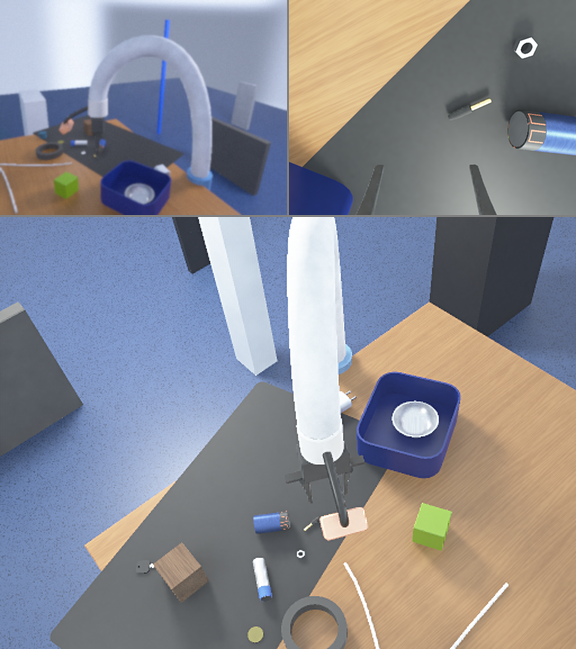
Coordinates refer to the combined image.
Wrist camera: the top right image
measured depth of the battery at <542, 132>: 151 mm
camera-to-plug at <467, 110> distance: 167 mm
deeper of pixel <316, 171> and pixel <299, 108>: pixel <316, 171>
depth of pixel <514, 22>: 138 mm
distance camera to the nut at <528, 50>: 145 mm
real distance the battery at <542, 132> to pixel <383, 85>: 129 mm
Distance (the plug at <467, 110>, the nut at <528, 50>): 64 mm
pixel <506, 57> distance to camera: 150 mm
